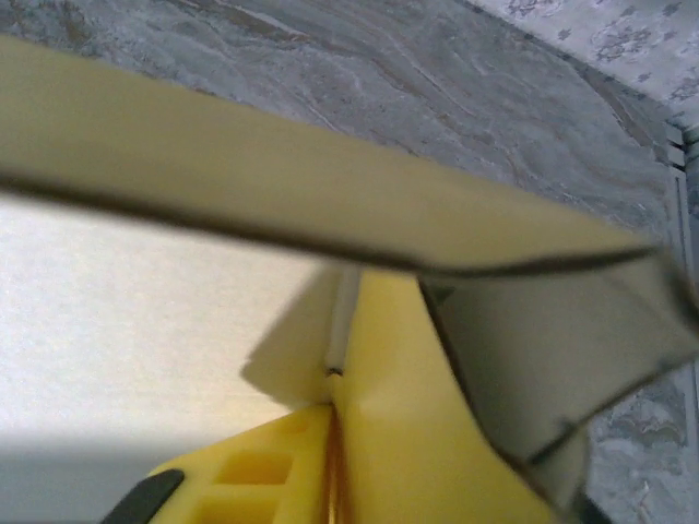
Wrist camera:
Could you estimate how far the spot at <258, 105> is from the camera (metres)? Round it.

0.30 meters.

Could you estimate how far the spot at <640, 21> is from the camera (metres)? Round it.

0.40 meters.

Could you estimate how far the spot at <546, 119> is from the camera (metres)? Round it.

0.41 meters.

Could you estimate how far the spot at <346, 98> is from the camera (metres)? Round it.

0.33 meters.

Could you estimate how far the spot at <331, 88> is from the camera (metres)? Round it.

0.32 meters.

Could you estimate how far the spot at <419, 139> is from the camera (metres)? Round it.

0.34 meters.

